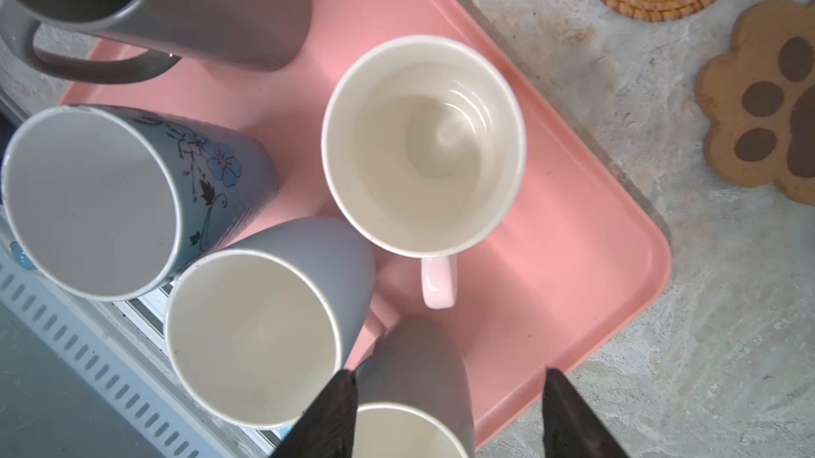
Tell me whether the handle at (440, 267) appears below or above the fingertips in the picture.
In the picture, the handle at (440, 267) is above the fingertips.
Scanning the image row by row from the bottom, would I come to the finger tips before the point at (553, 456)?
No.
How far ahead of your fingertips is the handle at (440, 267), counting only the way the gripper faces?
Roughly 2.6 in ahead of the tips.
